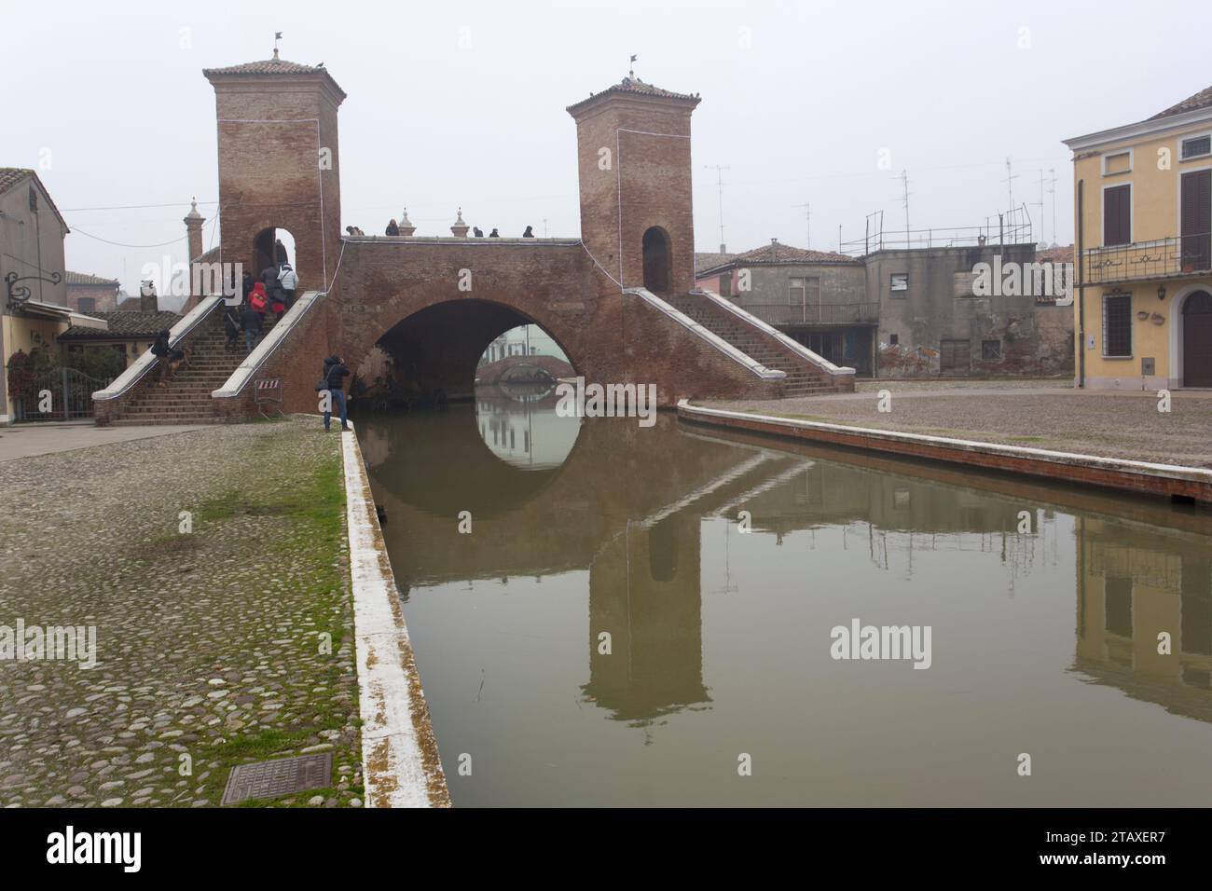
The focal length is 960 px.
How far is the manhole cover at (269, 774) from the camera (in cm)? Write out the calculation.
Edges: (224, 787), (331, 770)
Real size: about 31.1 cm
Size in the image = sqrt((331 - 224)^2 + (787 - 770)^2) = 108 px
Depth = focal length * real size / size in the image = 960 * 31.1 / 108 = 276.4 cm
